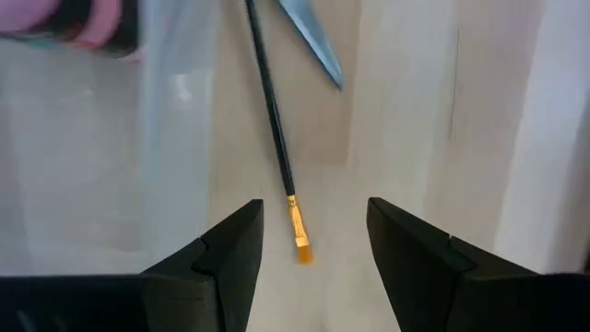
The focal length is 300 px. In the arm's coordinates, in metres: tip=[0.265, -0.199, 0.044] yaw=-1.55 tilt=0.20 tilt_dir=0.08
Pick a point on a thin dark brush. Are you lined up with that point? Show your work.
Thin dark brush: pixel (275, 110)
Where the gripper would land: (313, 180)
Error right in the picture ≈ -0.020 m
Error up in the picture ≈ 0.037 m
Picture right, in the arm's axes = (cos(yaw), sin(yaw)) = (cos(-1.55), sin(-1.55)) = (0.021, -1.000)
Picture up, in the arm's axes = (-sin(yaw), cos(yaw)) = (1.000, 0.021)
Move = error right · picture right + error up · picture up = -0.020 · (0.021, -1.000) + 0.037 · (1.000, 0.021) = (0.037, 0.021) m
Goal = tip + move = (0.265, -0.199) + (0.037, 0.021) = (0.302, -0.178) m
Distance to move = √(0.037² + 0.021²) = 0.043 m
Lined up (within 0.02 m)? 0.043 ≥ 0.02, so no
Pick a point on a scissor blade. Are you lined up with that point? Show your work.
Scissor blade: pixel (312, 41)
Where the gripper would land: (313, 180)
Error right in the picture ≈ -0.002 m
Error up in the picture ≈ 0.072 m
Picture right, in the arm's axes = (cos(yaw), sin(yaw)) = (cos(-1.55), sin(-1.55)) = (0.021, -1.000)
Picture up, in the arm's axes = (-sin(yaw), cos(yaw)) = (1.000, 0.021)
Move = error right · picture right + error up · picture up = -0.002 · (0.021, -1.000) + 0.072 · (1.000, 0.021) = (0.072, 0.004) m
Goal = tip + move = (0.265, -0.199) + (0.072, 0.004) = (0.337, -0.195) m
Distance to move = √(0.072² + 0.004²) = 0.072 m
Lined up (within 0.02 m)? 0.072 ≥ 0.02, so no
